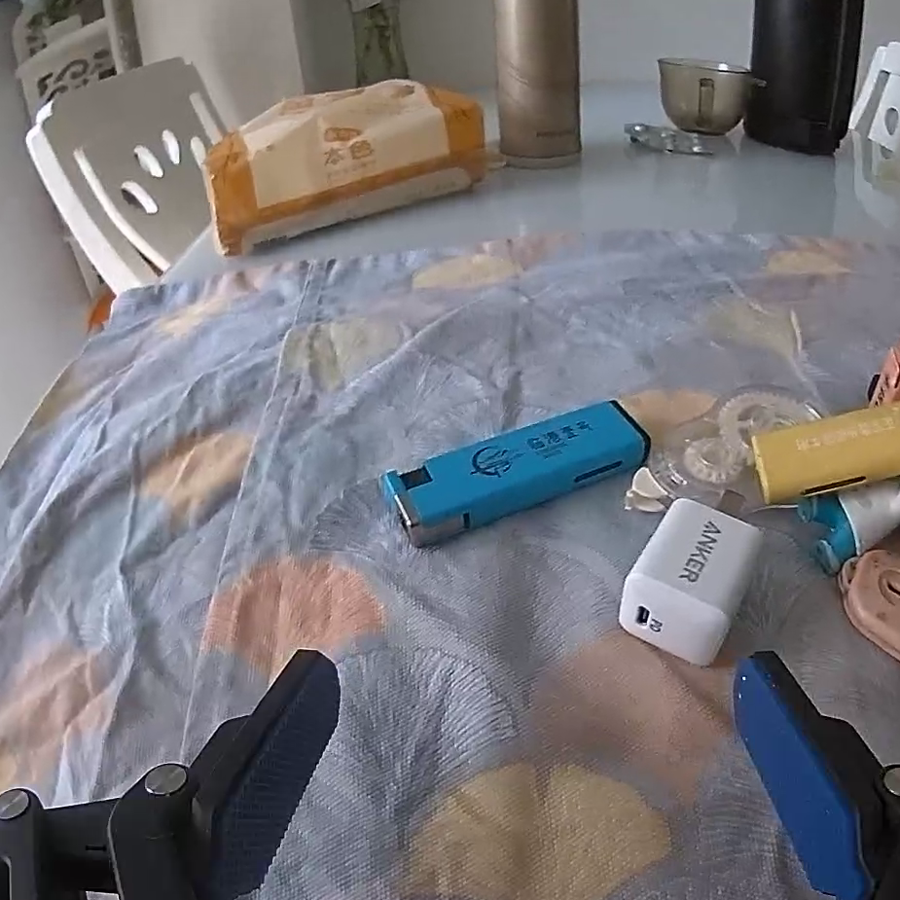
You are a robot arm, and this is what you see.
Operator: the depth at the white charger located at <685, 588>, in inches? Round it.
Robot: About 5 in
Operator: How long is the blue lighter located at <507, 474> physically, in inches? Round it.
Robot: About 3 in
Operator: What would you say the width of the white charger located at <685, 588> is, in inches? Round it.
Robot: About 1 in
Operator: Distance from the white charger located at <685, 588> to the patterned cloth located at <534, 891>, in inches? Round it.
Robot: About 3 in
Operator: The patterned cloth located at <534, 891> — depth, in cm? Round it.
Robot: About 11 cm
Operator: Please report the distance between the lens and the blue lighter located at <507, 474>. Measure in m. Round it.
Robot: About 0.17 m
